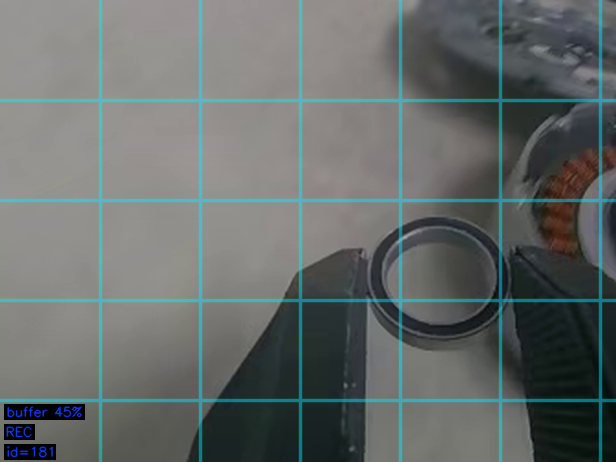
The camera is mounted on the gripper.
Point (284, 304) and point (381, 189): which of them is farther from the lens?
point (381, 189)
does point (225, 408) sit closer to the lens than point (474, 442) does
yes
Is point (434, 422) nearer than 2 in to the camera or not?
no
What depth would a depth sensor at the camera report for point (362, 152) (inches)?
6.2 in
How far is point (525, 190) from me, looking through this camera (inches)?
4.9 in
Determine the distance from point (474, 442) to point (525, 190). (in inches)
1.7 in
